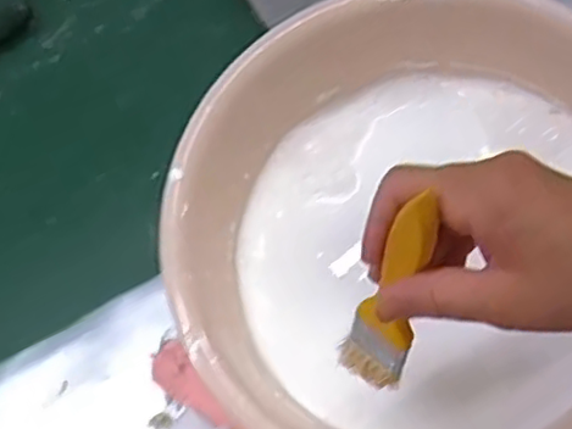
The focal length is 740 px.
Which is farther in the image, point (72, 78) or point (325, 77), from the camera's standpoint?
point (72, 78)

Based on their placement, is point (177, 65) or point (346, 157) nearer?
point (346, 157)

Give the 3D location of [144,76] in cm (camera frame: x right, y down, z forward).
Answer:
(-11.2, -11.2, 66.8)

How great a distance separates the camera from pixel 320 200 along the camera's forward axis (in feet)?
1.674

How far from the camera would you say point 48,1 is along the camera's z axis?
733mm

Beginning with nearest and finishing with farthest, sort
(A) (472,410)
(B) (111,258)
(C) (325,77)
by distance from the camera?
(A) (472,410) → (C) (325,77) → (B) (111,258)

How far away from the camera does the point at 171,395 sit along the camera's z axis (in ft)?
1.738

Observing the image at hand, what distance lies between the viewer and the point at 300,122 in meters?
0.514

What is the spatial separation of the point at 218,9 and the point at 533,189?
1.426 ft

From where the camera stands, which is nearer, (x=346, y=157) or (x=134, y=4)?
(x=346, y=157)

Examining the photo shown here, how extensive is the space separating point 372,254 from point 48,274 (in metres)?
0.386

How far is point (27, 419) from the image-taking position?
535mm

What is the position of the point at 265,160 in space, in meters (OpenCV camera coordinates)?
(-0.011, -0.035, 0.508)

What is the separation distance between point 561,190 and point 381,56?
0.796 feet

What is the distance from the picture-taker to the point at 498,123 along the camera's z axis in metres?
0.505

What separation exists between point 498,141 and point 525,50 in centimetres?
6.5

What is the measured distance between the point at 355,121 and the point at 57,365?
0.899 feet

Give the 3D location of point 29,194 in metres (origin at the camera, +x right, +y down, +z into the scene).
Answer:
(-0.203, -0.013, 0.655)

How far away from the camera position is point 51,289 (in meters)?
0.641

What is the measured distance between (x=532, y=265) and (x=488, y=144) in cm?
24.4

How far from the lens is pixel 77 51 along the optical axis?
0.700 m

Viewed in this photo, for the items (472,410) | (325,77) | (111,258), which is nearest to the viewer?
(472,410)

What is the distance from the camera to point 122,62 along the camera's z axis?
0.679 meters
